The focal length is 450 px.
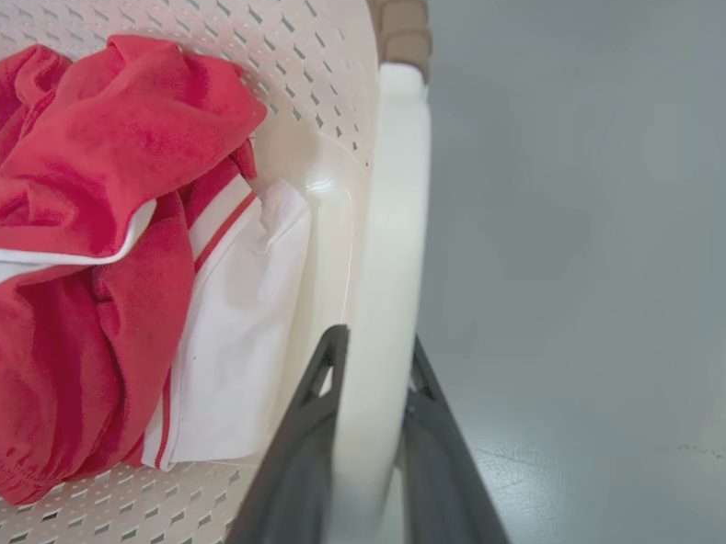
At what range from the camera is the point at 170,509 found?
0.184 meters

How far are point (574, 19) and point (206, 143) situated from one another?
0.596 feet

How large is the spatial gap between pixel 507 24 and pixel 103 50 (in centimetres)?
18.1

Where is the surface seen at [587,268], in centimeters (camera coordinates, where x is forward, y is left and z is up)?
(21.3, -10.5, 0.1)

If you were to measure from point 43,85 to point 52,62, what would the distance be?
0.011 m

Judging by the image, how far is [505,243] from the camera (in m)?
0.218

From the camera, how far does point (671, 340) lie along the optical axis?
20.7cm

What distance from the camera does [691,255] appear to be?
0.205m

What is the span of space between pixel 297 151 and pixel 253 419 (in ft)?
0.406

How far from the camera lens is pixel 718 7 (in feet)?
0.660

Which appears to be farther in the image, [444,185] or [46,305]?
[444,185]

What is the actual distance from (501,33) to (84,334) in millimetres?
226

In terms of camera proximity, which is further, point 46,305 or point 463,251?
point 463,251

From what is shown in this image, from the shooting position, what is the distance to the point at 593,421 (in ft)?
0.700

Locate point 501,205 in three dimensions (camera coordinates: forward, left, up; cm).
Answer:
(21.8, -6.6, 3.2)

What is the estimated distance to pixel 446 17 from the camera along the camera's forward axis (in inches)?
8.73

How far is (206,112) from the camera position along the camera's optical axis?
16.1 cm

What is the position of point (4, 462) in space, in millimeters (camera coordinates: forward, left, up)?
(164, 132, -71)

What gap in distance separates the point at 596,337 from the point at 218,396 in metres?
0.176
